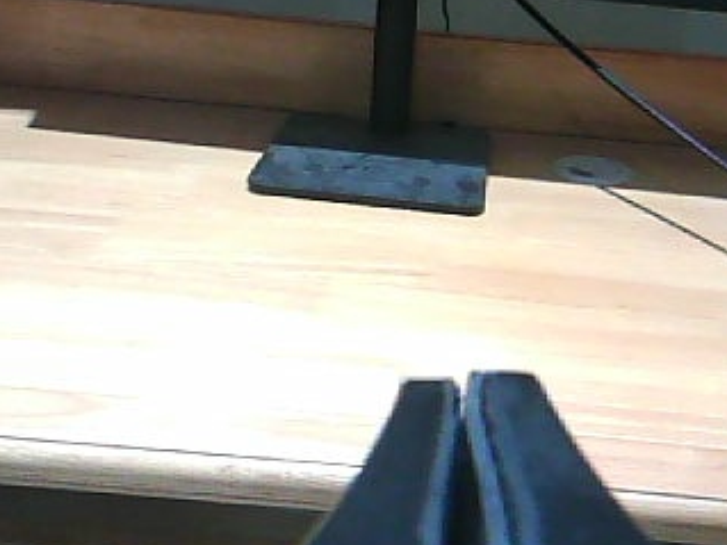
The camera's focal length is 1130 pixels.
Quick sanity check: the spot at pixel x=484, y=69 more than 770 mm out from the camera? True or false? true
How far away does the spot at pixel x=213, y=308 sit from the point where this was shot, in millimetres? Looks like 664 mm.
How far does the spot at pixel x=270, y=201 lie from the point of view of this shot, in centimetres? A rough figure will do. 81 cm, roughly.
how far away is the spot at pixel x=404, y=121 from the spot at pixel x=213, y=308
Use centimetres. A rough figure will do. It's about 34 cm.
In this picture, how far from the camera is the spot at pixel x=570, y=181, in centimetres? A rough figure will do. Somewhere near 89 cm.
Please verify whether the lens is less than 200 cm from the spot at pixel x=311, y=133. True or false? true
